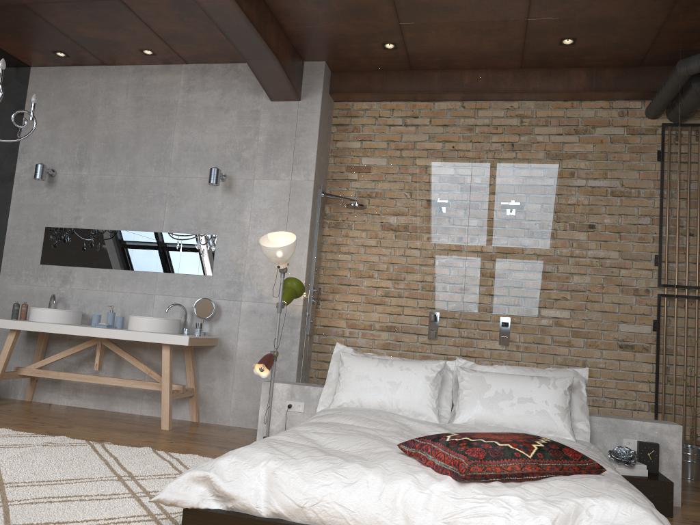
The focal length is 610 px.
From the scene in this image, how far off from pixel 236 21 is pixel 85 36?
1960 mm

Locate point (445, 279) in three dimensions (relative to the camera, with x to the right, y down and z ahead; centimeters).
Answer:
(70, 12, 447)

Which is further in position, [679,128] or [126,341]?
[126,341]

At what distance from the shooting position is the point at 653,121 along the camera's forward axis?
430cm

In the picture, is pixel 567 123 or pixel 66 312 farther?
pixel 66 312

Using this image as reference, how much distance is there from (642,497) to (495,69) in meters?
3.28

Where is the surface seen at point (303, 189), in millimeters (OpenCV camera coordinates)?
(-371, -577, 4803)

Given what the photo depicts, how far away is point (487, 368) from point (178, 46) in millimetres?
3956

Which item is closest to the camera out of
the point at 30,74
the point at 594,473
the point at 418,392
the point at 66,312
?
the point at 594,473

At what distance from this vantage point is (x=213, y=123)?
5761mm

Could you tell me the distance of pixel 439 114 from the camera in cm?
464

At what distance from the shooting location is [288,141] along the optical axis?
5.57 metres

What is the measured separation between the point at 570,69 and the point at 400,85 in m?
1.26

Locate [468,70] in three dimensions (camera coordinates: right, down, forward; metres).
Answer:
(0.91, -1.47, 4.64)

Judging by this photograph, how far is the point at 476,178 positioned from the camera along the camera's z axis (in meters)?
4.52

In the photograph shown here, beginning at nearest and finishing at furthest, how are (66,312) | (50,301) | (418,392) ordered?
(418,392), (66,312), (50,301)

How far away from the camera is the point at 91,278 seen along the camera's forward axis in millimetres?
5828

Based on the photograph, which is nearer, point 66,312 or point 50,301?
point 66,312

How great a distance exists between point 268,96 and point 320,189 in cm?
135

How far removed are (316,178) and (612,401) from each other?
106 inches

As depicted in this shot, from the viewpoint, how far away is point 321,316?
4.64m

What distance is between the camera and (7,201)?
6100 mm

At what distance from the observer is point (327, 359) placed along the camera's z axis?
4586mm
